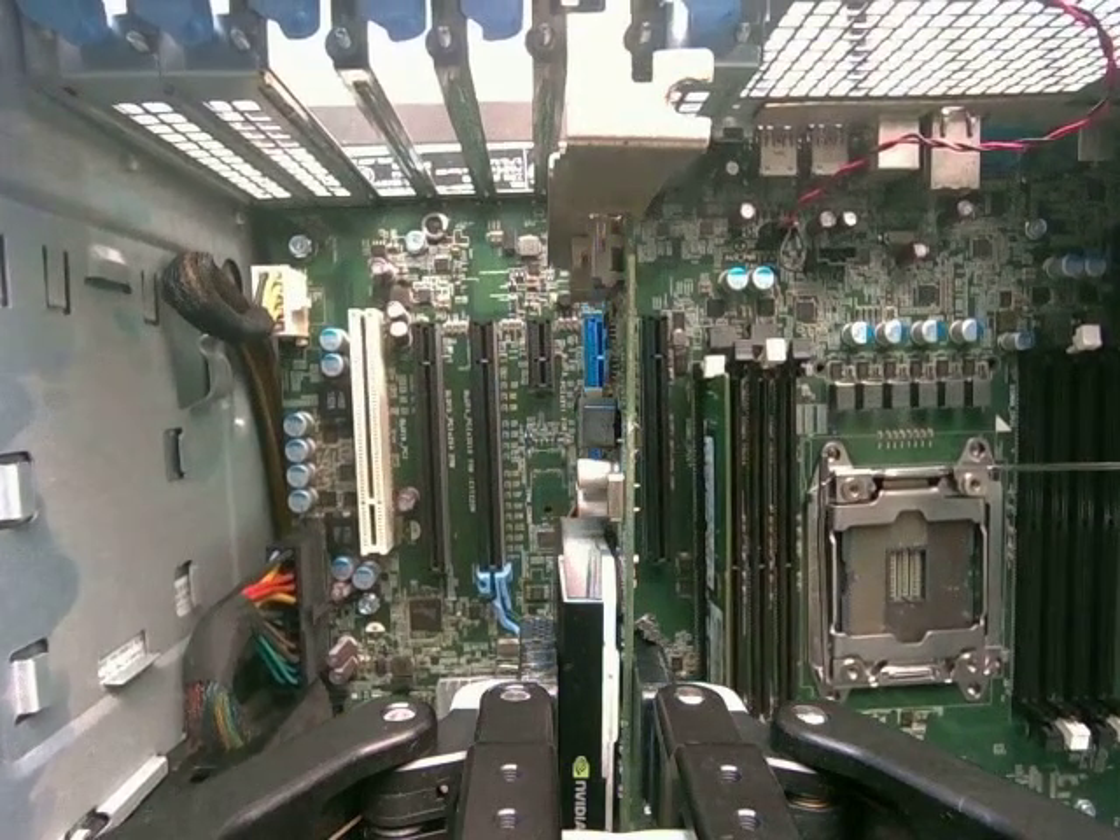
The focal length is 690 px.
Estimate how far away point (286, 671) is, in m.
0.23
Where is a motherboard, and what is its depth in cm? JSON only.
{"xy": [839, 280], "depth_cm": 25.3}
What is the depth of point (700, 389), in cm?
24.9
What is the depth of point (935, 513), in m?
0.26
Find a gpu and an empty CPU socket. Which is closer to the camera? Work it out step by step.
Gpu: pixel (590, 615), depth: about 12.4 cm
Empty CPU socket: pixel (902, 559), depth: about 26.0 cm
Compare the depths: 12.4 < 26.0
Closer to the camera: gpu
